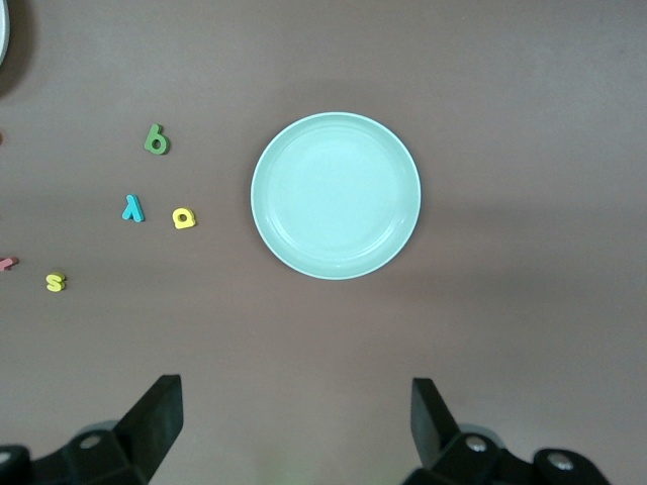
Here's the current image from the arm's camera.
Along the camera's axes (x forward, y right, z up), how many inches is the teal letter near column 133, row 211 from the gripper's fingertips in x, in y, and in z? Make each value positive if it lies on that axis's positive side of the fingertips.
Answer: [12.7, -9.0, 3.9]
